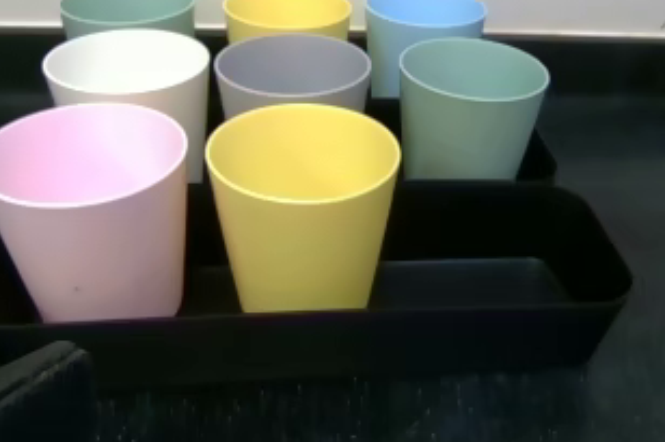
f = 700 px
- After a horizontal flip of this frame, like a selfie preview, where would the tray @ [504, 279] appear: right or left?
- left
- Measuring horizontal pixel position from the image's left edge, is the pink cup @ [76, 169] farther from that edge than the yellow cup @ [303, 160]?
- no
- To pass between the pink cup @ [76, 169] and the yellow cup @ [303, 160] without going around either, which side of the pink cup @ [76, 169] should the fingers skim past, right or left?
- right
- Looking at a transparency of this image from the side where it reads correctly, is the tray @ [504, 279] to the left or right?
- right
